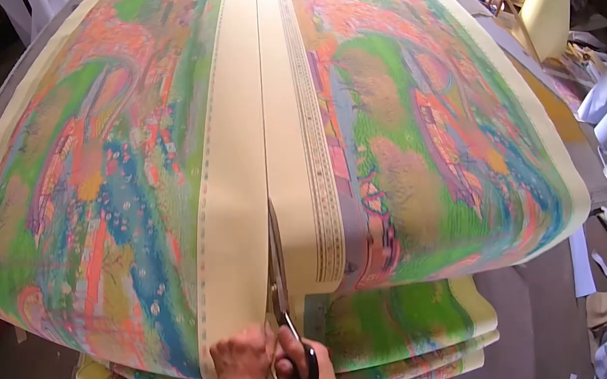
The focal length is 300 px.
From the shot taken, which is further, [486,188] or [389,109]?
[389,109]

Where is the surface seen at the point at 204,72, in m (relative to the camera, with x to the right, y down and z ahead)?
(-0.193, -0.240, 0.557)

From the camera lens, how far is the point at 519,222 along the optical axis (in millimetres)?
451

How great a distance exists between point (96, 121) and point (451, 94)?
0.758 m

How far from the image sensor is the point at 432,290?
0.961 m

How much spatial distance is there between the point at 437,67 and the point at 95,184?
773mm

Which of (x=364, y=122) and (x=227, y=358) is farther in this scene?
(x=364, y=122)

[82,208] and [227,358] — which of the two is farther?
[82,208]

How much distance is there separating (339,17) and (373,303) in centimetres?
85.0

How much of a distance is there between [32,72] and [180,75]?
21.88 inches

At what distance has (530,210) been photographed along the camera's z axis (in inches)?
17.93

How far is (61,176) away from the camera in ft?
1.425

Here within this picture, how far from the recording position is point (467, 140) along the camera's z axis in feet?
1.728

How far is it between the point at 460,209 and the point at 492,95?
15.28 inches

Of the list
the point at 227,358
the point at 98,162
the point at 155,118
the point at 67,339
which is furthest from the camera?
the point at 155,118

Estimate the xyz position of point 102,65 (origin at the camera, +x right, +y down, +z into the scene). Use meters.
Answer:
(-0.501, -0.329, 0.604)

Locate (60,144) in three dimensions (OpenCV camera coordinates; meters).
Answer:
(-0.494, -0.103, 0.472)

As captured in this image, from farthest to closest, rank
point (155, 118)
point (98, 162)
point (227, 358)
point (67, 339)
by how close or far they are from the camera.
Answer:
point (155, 118) > point (98, 162) > point (67, 339) > point (227, 358)

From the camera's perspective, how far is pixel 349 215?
1.383 feet

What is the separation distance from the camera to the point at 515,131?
1.854ft

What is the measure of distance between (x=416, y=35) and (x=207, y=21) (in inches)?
21.76

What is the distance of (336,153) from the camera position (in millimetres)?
482

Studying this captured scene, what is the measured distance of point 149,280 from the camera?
36.1 cm
